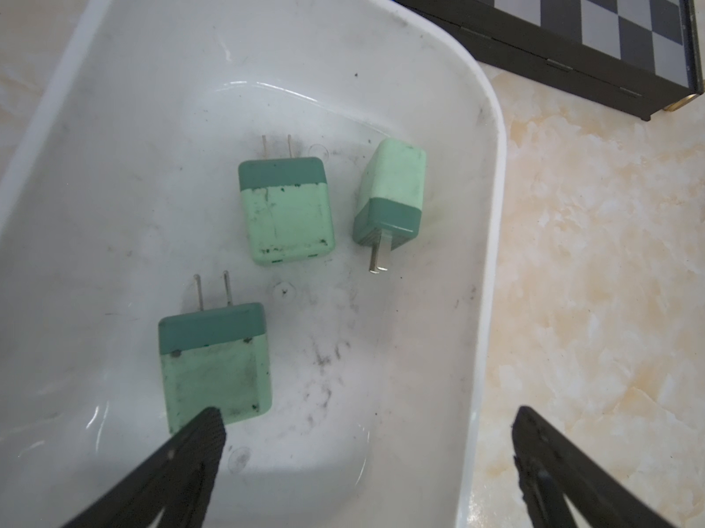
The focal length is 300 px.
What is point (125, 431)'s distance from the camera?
14.0 centimetres

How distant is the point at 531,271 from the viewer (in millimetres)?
201

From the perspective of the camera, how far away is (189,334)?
0.126 m

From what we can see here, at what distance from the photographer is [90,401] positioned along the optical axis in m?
0.136

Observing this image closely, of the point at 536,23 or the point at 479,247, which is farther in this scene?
the point at 536,23

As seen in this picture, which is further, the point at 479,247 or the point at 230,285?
the point at 230,285

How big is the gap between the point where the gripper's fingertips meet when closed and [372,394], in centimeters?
7.2

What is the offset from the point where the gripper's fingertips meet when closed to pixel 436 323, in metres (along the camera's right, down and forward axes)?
(0.035, -0.022, 0.045)

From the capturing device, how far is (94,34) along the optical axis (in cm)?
9.9

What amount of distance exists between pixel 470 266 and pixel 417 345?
0.164ft

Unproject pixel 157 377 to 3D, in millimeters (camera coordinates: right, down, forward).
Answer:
(-90, 50, 145)

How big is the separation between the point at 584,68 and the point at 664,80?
0.062 meters

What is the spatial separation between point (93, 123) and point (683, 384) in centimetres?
39.1

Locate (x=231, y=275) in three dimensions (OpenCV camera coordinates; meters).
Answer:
(-0.062, 0.006, 0.157)

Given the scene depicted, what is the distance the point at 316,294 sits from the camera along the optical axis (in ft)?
0.543

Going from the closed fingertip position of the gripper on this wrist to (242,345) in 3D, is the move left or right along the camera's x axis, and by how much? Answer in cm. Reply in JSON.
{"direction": "left", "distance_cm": 5.3}

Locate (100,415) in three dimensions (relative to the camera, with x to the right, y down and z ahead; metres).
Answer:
(-0.110, 0.062, 0.138)

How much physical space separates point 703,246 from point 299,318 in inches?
13.89

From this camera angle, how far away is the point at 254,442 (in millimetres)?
151

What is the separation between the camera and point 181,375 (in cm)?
12.3

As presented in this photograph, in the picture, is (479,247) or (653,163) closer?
(479,247)

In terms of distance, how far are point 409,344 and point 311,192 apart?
3.57 inches

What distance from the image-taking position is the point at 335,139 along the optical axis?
17.9 centimetres

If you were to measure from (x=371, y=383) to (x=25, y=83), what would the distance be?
22.2cm

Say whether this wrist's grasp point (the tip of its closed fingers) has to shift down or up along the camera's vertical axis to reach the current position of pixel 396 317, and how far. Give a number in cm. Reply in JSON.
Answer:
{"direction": "up", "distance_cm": 2.0}

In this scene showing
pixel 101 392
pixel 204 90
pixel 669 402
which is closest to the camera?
pixel 101 392

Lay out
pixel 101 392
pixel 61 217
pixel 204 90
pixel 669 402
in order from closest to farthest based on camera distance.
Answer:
pixel 61 217
pixel 101 392
pixel 204 90
pixel 669 402
